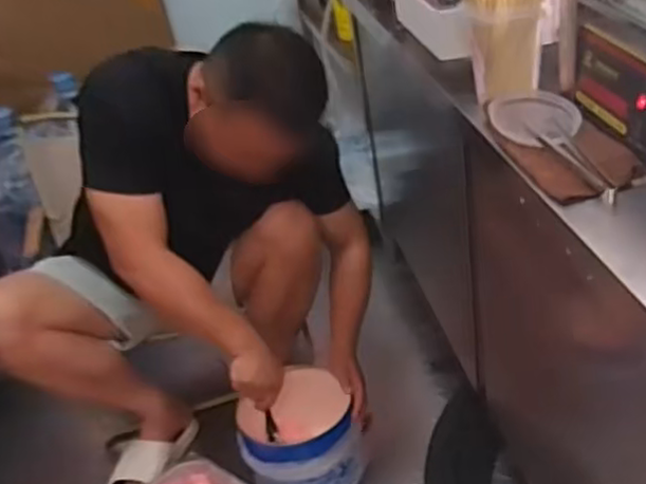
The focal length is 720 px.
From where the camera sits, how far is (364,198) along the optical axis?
212.6cm

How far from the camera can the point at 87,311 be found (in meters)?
1.49

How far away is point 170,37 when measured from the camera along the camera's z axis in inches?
98.58

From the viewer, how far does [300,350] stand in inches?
70.30

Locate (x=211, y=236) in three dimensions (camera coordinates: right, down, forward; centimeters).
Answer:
(-19.6, -0.3, 147.7)

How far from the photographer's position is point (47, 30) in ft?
7.90

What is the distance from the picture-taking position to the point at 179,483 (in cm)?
146.5

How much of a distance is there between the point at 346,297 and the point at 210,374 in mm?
481

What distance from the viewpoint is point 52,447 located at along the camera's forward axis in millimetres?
2030

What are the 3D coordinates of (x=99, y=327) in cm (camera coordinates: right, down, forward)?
(-40.6, 17.3, 149.9)

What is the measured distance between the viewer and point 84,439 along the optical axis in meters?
1.77

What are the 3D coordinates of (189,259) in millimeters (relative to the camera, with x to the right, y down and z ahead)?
(-231, 41, 1439)

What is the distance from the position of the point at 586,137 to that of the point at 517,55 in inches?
6.16

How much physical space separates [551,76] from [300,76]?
15.33 inches

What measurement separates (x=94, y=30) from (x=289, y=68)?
145.0 centimetres

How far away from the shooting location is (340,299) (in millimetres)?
1535
